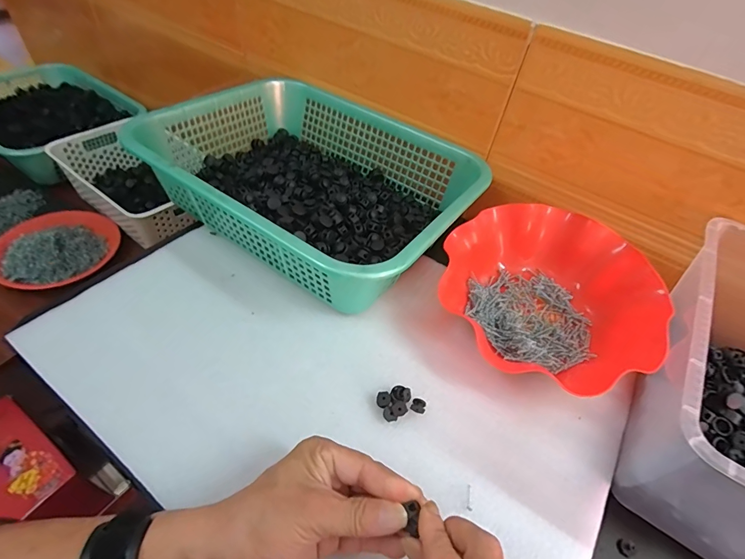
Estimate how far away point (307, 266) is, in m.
0.46
